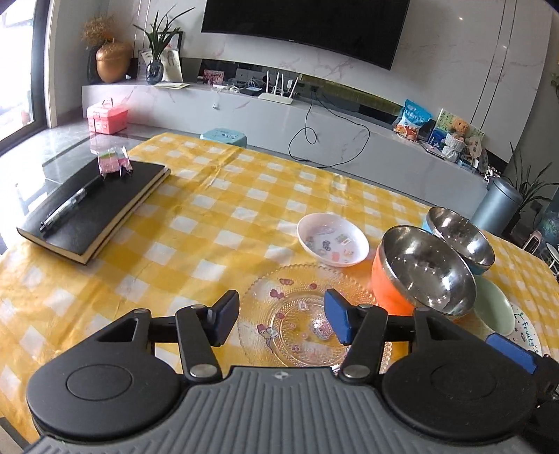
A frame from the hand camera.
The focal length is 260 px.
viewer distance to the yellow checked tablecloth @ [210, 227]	31.4 cm
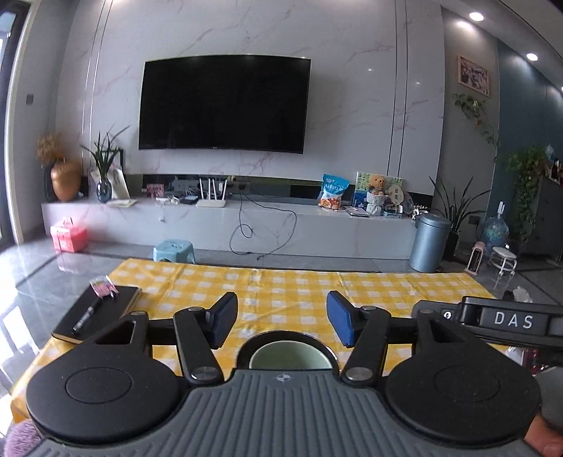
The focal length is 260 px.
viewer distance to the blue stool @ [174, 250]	137.3 cm
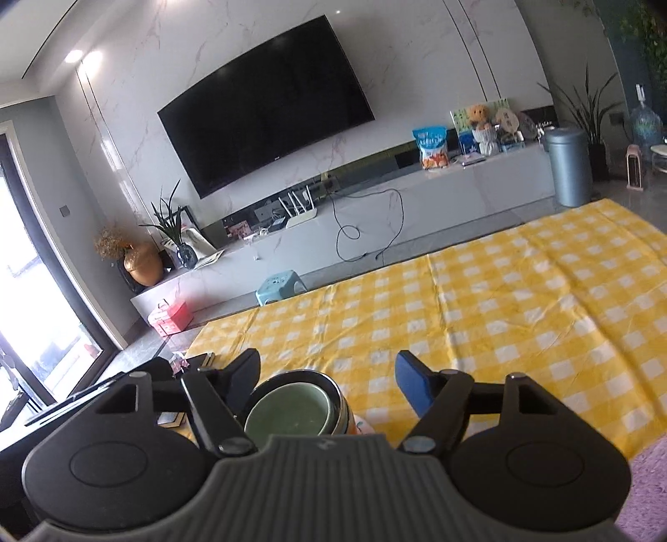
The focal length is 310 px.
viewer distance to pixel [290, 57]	138.0 cm
